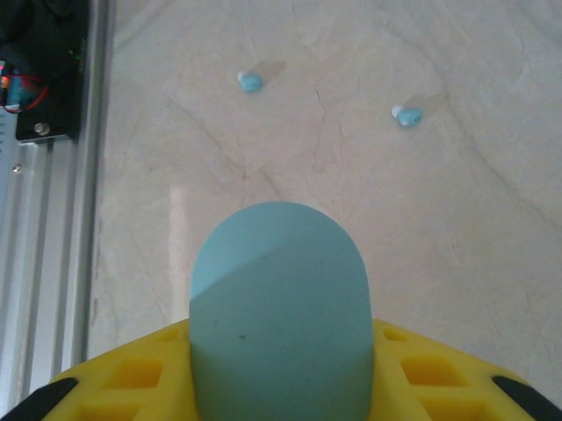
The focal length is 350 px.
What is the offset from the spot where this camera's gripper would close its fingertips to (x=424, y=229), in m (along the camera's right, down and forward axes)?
(0.128, -0.020, 0.210)

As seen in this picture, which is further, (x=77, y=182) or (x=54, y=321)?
(x=77, y=182)

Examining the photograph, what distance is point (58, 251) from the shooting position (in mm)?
343

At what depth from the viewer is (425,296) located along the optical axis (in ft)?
0.95

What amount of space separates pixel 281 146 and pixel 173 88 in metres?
0.14

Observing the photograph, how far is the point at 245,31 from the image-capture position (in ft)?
1.24

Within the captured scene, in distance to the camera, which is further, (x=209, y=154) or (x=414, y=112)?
(x=209, y=154)

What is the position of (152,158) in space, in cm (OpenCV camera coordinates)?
(-12.8, -5.5, 35.5)

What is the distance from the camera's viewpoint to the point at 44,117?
37.1cm

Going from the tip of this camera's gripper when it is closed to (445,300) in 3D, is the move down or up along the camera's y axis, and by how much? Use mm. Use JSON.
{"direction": "down", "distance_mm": 39}

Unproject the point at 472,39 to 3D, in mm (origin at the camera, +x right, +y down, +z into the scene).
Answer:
(195, -172, 341)

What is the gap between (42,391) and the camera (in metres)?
0.06

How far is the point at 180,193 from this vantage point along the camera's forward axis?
0.34 m

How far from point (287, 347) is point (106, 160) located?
351 millimetres

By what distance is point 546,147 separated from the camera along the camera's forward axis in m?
0.31

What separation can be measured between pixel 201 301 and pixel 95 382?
2.4 cm

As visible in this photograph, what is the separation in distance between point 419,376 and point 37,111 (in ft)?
1.46

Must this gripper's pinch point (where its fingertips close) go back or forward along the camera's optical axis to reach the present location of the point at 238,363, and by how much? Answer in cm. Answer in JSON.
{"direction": "back", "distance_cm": 2.0}

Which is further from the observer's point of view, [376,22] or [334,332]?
[376,22]

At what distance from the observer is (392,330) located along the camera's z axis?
3.24 inches

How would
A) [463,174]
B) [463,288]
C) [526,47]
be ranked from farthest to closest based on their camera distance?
[526,47] > [463,174] > [463,288]

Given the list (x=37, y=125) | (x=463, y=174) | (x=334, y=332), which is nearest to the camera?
(x=334, y=332)

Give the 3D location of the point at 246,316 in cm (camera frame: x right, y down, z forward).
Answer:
(-0.7, 2.2, 7.3)

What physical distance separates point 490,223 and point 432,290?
0.258ft

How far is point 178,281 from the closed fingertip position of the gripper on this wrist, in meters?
0.25

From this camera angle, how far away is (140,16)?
40.3 cm

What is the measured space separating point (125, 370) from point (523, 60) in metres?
0.41
